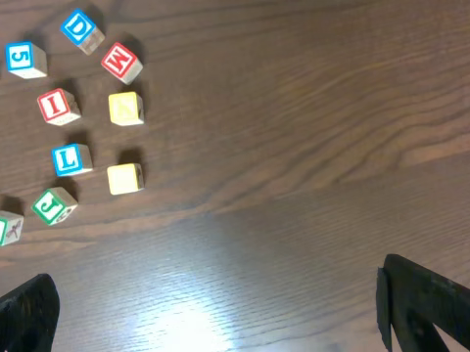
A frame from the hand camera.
Prompt: Is the green-framed cube @ (53, 206) inside 390 millimetres of the manipulator's finger tips?
Response: yes

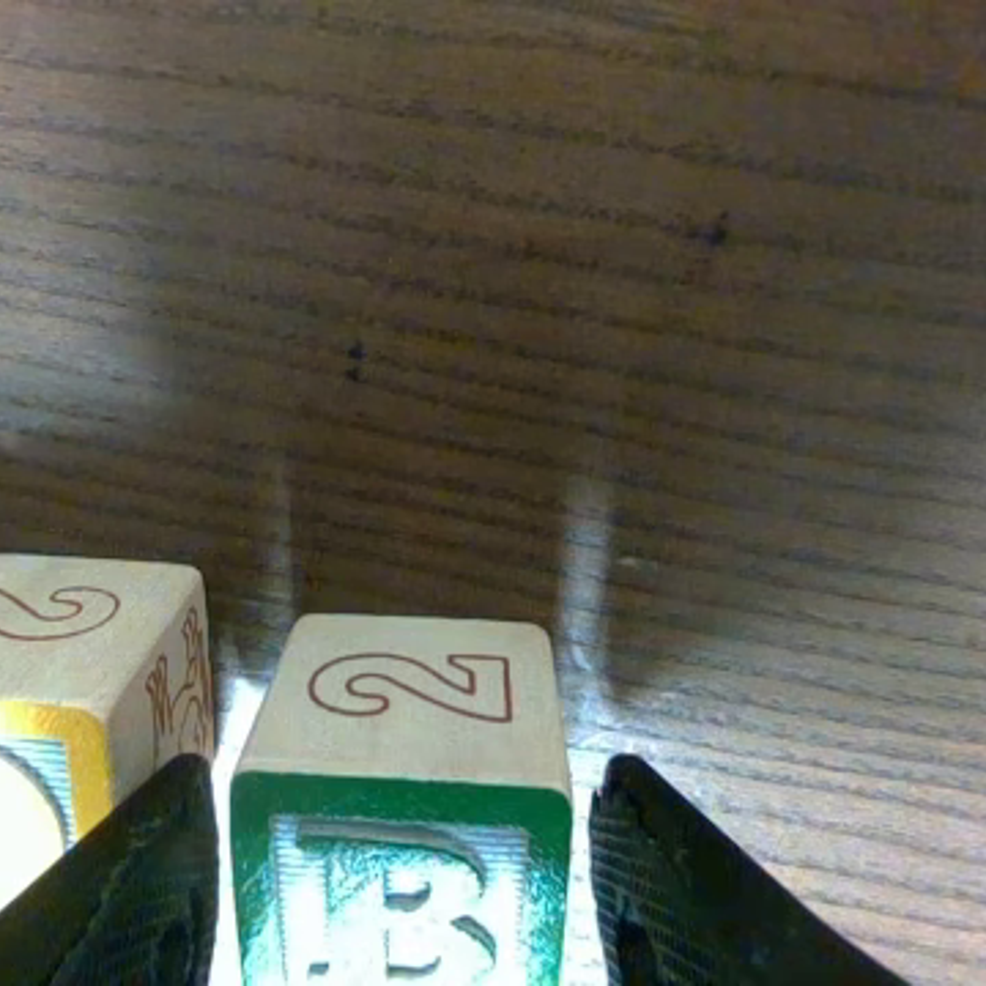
Prompt: Is the bare-wood cube @ (20, 697) inside 64 millimetres of the manipulator's finger tips?
Response: yes

